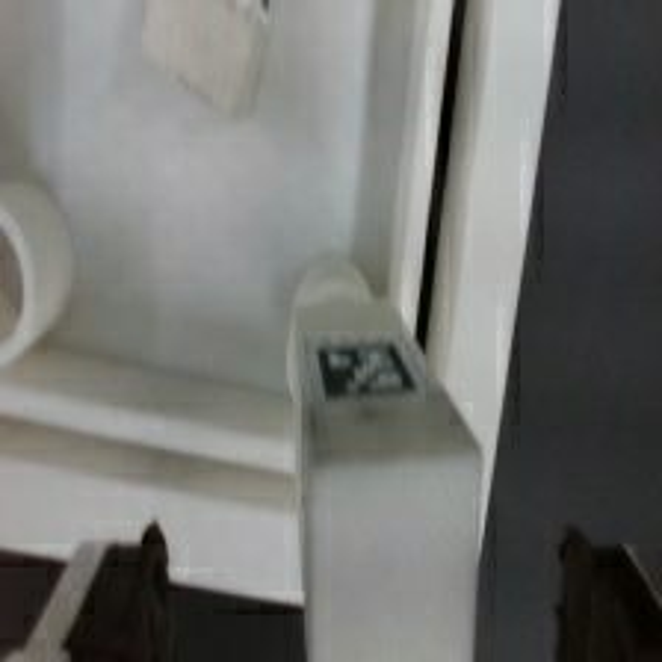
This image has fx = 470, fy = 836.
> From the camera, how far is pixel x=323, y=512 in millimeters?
77 mm
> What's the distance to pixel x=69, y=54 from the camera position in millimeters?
161 mm
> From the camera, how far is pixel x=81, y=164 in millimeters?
166 mm
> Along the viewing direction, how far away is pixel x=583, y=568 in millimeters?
78 mm
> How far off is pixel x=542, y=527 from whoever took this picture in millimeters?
199 mm
